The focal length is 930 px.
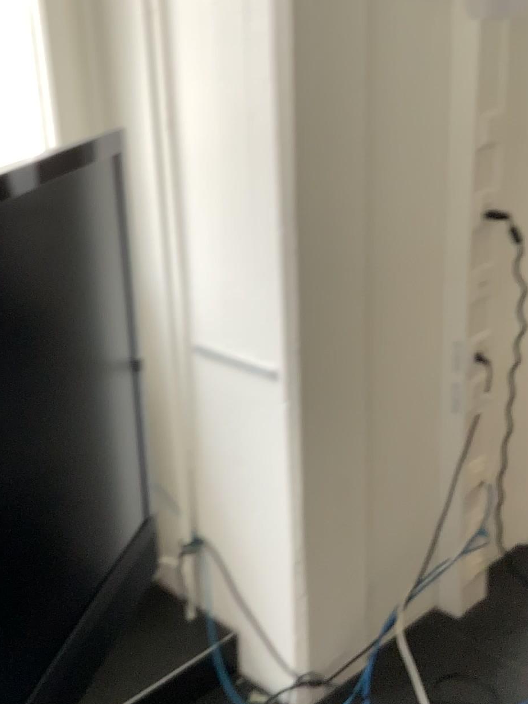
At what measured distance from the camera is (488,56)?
209 cm

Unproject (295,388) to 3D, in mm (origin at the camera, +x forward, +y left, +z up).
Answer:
(1932, -65, -75)

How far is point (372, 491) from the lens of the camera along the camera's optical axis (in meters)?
2.28

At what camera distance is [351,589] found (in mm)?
2267

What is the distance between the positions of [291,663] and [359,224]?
40.6 inches

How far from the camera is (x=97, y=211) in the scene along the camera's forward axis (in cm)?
147

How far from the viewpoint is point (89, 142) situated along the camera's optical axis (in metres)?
1.45

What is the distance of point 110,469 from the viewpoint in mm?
1580

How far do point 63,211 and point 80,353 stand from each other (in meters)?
0.23

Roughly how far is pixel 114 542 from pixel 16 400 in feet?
1.54

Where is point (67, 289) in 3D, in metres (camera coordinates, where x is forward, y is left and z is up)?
(1.37, 0.29, 0.09)

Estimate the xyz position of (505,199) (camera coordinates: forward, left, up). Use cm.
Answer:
(241, -62, 39)

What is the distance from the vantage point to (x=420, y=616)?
2.51 m

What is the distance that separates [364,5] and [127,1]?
49 cm

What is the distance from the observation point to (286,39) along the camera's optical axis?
5.50ft

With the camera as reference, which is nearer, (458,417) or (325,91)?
(325,91)

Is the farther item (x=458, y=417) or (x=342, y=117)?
(x=458, y=417)

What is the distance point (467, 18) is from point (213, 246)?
2.41ft

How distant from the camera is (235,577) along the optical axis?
224cm

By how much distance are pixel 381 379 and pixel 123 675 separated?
90cm
